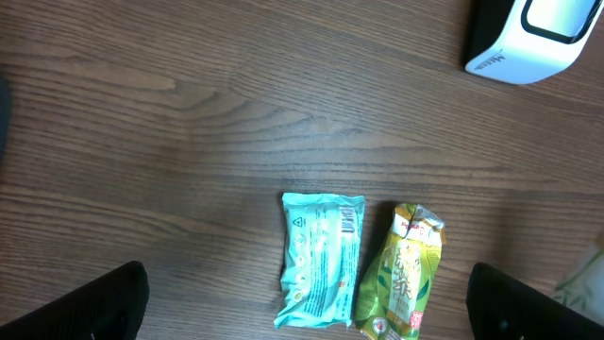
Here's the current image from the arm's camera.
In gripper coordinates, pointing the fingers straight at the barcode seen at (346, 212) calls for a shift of 4.2 centimetres right and 9.3 centimetres down.
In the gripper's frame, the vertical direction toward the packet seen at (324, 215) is down.
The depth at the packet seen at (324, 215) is 28.9 centimetres.
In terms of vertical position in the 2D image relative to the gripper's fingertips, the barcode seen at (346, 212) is further up.
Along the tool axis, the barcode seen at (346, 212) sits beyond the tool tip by 17.8 centimetres.
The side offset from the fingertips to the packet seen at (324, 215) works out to 1.9 centimetres right.
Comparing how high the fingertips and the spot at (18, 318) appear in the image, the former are higher.
